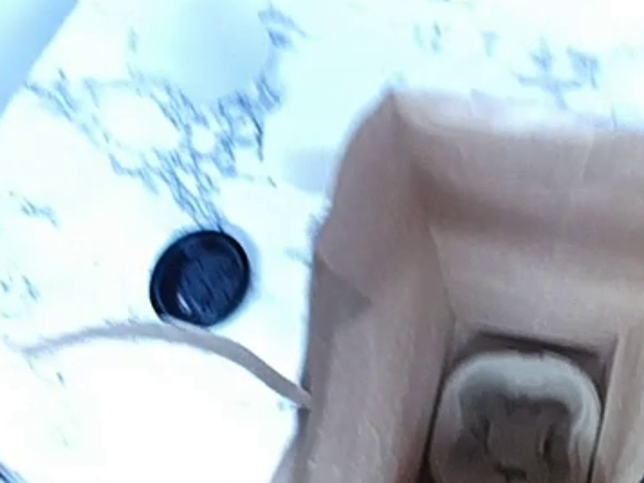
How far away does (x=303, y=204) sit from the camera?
0.523 meters

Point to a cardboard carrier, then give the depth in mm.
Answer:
(516, 433), 388 mm

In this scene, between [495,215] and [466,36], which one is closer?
[495,215]

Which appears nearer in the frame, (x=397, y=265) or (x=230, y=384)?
(x=397, y=265)

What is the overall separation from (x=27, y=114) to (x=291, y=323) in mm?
421

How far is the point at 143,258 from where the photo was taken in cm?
54.8

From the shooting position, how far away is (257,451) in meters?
0.461

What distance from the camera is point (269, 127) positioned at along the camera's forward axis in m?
0.560

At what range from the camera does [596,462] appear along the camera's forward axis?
1.111 feet

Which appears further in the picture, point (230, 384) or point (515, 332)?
point (230, 384)

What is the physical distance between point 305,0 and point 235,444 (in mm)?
430

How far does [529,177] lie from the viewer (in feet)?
0.636

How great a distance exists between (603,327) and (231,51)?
0.382m

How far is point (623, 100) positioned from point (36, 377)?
1.914 ft

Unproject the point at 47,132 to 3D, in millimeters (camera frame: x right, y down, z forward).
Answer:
(-307, -118, 643)

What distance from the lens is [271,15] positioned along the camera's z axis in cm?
61.0

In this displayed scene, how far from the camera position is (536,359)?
41.0 centimetres

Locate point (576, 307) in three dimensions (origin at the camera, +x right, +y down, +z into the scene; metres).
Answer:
(0.139, 0.037, 0.320)
